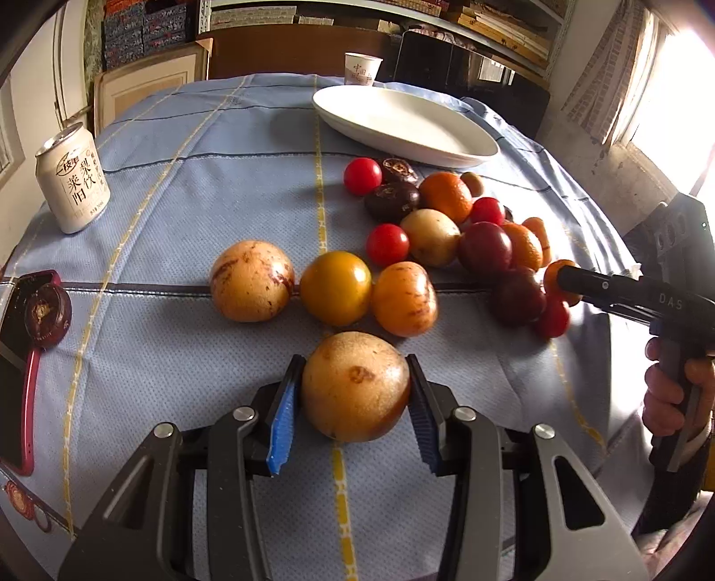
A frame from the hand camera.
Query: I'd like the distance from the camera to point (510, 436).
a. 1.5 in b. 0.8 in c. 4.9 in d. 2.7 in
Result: d
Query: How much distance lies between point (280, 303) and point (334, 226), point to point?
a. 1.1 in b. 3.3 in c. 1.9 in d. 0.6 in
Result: b
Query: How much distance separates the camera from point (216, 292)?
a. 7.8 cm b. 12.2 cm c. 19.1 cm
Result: b
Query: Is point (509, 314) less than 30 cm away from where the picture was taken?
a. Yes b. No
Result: a
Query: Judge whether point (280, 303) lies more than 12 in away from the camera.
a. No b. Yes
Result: a
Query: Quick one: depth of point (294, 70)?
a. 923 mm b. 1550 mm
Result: a
